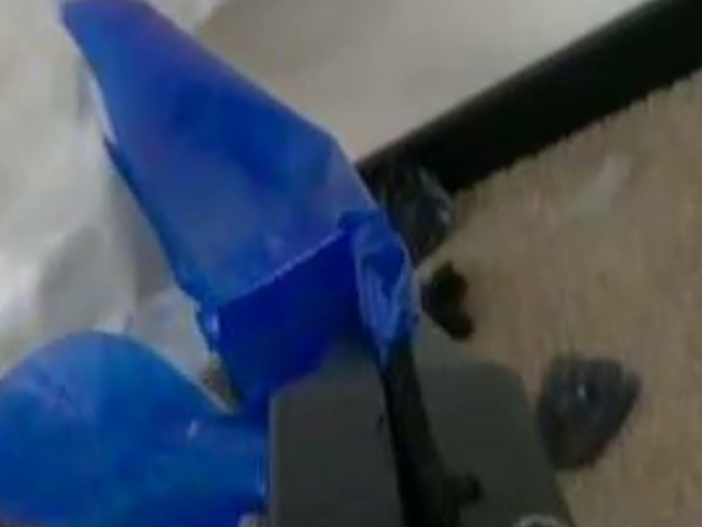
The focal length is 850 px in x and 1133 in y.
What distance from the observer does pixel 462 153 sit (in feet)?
2.071

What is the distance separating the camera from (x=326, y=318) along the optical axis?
0.138m

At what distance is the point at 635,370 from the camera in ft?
1.544

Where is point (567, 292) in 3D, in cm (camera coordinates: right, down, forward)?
(13.3, 1.4, 53.4)

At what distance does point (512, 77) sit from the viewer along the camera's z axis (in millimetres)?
608

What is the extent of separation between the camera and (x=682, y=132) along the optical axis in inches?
22.07

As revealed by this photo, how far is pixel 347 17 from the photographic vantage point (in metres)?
0.594

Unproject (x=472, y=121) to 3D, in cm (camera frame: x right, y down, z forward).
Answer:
(8.6, -7.5, 62.0)

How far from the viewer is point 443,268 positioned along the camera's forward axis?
23.42 inches

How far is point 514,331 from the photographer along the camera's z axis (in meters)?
0.536

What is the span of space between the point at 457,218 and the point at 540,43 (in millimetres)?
108

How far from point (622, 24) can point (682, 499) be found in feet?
0.867

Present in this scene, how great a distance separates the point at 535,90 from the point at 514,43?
0.095 ft

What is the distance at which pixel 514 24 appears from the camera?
0.590 m

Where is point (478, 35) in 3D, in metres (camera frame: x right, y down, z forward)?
(0.086, -0.116, 0.596)
